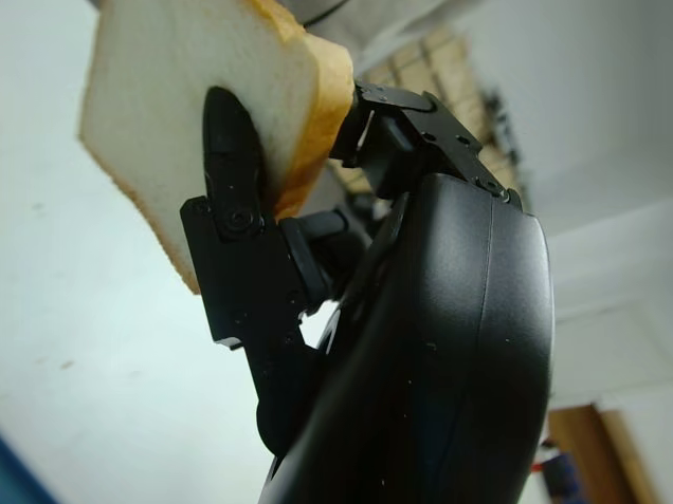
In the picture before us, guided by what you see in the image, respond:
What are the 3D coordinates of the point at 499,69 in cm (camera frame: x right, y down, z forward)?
(119.0, -133.4, 232.2)

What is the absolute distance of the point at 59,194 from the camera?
23.9 cm

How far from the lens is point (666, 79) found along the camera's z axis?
226.9 centimetres

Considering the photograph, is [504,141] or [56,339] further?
[504,141]

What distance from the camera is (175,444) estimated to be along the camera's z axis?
253 mm

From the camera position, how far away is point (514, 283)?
0.065 metres

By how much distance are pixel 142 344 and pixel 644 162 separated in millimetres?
3598

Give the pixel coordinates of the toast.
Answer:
(157, 126)

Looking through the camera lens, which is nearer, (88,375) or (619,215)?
(88,375)

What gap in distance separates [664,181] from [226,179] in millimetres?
3736

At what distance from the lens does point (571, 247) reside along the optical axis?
2.967m

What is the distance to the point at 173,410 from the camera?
261mm

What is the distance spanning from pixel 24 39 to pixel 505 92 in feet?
9.268

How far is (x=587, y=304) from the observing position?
313.9cm

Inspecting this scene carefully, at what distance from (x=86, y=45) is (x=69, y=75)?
0.183 ft

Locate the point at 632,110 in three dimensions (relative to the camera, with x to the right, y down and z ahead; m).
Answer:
(2.239, -1.074, 2.399)

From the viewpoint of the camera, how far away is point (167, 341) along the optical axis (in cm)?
28.1

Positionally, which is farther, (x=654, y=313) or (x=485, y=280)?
(x=654, y=313)
